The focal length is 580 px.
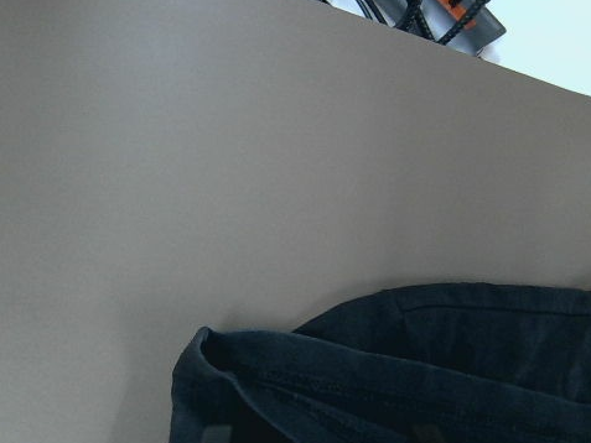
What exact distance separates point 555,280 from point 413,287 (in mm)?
84

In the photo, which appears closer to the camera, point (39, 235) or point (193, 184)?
point (39, 235)

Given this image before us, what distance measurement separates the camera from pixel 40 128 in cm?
27.4

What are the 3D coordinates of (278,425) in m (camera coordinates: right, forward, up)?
(-0.007, 0.241, -0.087)

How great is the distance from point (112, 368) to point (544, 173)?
0.835 feet

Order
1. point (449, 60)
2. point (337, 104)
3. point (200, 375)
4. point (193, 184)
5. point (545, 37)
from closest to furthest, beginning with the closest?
1. point (200, 375)
2. point (193, 184)
3. point (337, 104)
4. point (449, 60)
5. point (545, 37)

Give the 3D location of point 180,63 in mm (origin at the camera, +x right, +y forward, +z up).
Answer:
(-60, 302, 82)

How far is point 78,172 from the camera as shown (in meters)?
0.271

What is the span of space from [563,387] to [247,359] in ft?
0.521

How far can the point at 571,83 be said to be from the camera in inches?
18.09

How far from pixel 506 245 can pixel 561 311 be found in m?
0.044

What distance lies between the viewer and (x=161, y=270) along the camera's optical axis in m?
0.265

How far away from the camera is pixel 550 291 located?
30.6cm

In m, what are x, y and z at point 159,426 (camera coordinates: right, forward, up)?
(-0.058, 0.242, -0.088)

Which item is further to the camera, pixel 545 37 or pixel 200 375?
pixel 545 37

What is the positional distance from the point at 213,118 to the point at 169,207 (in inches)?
2.13

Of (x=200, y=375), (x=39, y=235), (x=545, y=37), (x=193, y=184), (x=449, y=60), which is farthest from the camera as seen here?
(x=545, y=37)

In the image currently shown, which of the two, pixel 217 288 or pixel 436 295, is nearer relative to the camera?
pixel 217 288

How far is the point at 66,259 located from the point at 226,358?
0.085 meters

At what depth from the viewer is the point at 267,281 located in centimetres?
27.5

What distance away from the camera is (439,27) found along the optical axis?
1.337 ft

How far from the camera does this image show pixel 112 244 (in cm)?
26.4

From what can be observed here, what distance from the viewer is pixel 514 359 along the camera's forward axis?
0.288m
